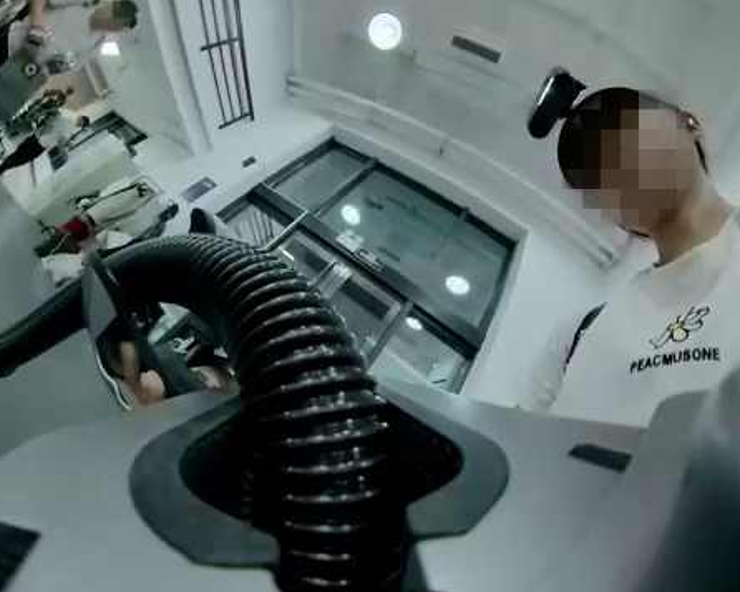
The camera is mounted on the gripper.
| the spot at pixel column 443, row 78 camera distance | 112.2 inches. |
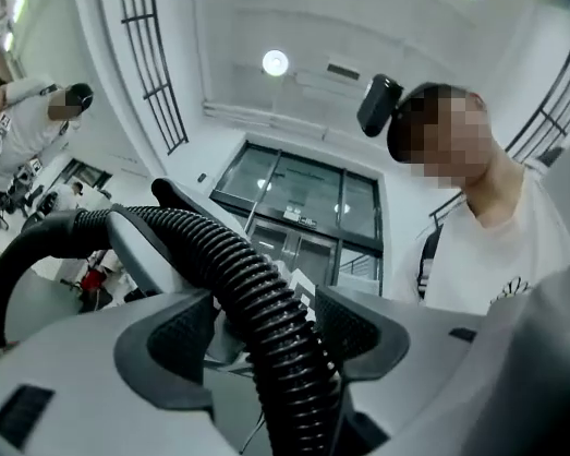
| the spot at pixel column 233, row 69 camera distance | 108.6 inches. |
